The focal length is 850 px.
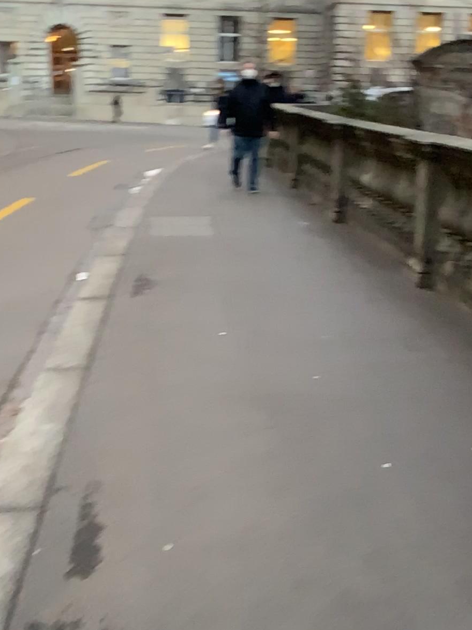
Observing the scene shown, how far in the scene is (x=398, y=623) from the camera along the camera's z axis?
2324 millimetres

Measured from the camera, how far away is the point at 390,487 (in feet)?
10.3

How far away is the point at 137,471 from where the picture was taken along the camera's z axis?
3.30 metres

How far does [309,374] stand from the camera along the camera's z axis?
430cm

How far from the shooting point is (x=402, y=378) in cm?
421

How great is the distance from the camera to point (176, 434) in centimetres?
363

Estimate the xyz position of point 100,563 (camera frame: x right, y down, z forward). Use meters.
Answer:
(-0.43, 0.78, 2.66)

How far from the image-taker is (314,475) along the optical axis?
3240mm

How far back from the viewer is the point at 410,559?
2.64 metres

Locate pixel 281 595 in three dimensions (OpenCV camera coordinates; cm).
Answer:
(13, 83, 248)

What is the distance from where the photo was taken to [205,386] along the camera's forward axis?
13.7 ft

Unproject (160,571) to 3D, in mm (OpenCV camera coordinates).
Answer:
(-232, 795, 2614)
